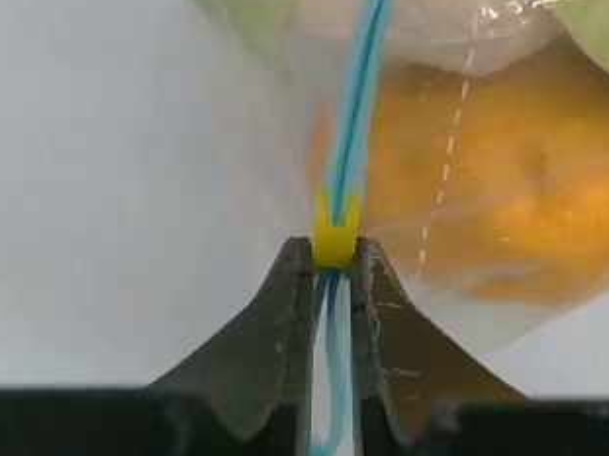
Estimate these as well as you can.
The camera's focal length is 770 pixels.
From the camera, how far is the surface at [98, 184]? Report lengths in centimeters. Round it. 36cm
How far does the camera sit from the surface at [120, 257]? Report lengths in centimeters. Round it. 36cm
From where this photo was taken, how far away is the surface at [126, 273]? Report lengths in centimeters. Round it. 36cm
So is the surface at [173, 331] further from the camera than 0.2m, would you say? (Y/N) Y
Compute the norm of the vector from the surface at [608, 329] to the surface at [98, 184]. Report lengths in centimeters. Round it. 23cm
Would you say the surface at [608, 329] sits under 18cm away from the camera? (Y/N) N
